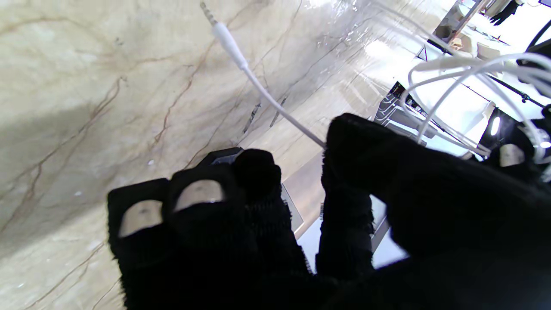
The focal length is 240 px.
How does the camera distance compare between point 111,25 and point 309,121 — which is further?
point 309,121

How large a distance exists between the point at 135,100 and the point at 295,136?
311 mm

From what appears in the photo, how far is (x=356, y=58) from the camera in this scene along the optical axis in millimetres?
389

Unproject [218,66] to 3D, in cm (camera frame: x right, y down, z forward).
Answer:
(-4.2, -6.6, 17.4)

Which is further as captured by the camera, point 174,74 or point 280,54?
point 280,54

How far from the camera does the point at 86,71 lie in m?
0.11

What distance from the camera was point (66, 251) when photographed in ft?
0.61

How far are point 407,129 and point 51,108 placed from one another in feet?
4.17

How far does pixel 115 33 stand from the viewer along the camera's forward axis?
110 mm

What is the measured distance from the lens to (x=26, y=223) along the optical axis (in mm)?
142

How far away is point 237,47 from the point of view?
17.4 cm

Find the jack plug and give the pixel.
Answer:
[224, 32]

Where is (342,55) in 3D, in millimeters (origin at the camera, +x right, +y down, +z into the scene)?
(97, -143, 336)

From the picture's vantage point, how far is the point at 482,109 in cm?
391.9

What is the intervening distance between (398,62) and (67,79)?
2.483 feet

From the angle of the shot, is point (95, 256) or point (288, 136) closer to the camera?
point (95, 256)

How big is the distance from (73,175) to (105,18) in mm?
97

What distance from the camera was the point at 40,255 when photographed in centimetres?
16.8
